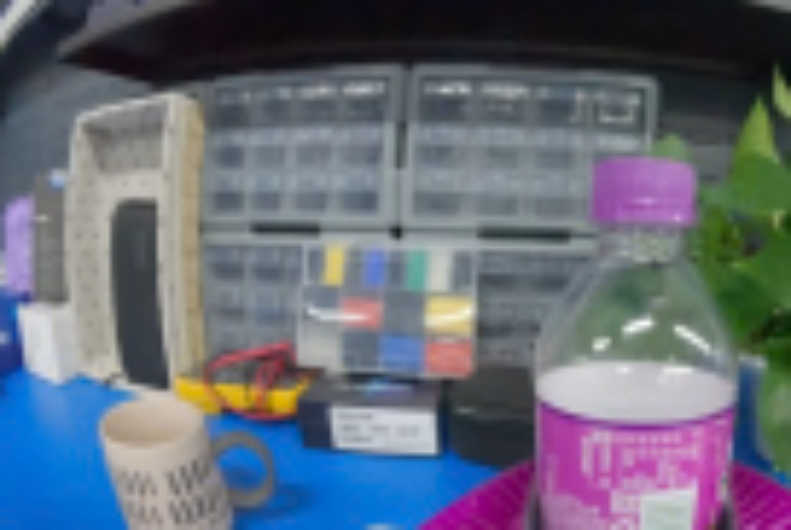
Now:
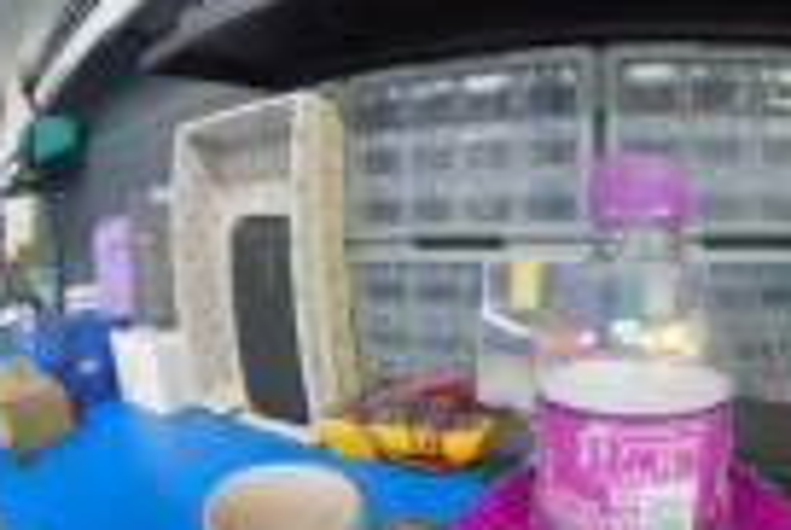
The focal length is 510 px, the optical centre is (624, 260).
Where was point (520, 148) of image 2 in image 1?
[339, 149]
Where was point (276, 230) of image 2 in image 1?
[147, 213]
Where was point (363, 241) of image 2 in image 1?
[212, 226]
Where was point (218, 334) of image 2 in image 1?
[97, 309]
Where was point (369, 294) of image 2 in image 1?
[215, 272]
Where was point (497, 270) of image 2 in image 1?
[313, 253]
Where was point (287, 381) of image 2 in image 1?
[151, 349]
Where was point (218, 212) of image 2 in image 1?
[100, 195]
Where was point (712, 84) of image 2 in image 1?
[497, 99]
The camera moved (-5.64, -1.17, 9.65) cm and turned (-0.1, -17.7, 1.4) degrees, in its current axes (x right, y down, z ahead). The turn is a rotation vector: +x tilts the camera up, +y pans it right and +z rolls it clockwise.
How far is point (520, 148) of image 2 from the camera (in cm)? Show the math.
Same point in image 1: (339, 149)
Lens distortion: too large to triangulate
Estimated depth ≈ 46.7 cm
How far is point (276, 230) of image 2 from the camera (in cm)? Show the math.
Same point in image 1: (147, 213)
Lens distortion: too large to triangulate
Estimated depth ≈ 40.4 cm
